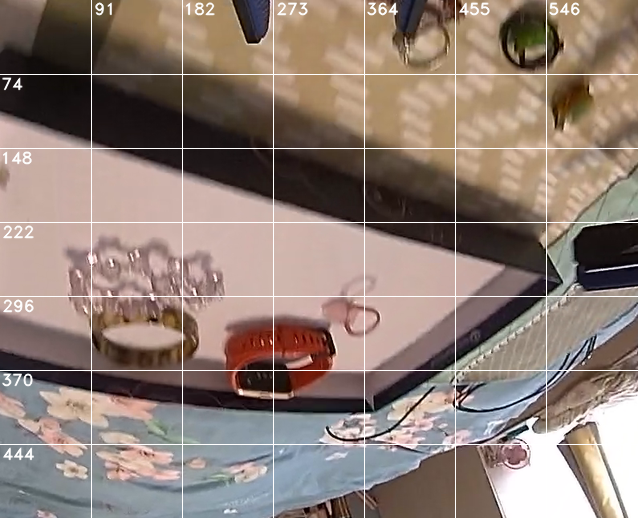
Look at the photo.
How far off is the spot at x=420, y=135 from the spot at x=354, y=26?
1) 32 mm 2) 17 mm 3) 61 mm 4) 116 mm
3
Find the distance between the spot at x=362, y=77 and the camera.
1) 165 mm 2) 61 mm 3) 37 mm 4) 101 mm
1
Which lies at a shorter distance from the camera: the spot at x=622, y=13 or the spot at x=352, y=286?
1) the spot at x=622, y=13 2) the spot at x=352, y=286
1
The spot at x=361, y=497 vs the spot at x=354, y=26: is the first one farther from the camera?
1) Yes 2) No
1
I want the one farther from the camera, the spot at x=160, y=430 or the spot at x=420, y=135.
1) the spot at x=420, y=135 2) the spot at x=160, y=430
2
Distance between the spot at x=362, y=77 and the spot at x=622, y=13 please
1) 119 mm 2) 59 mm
1
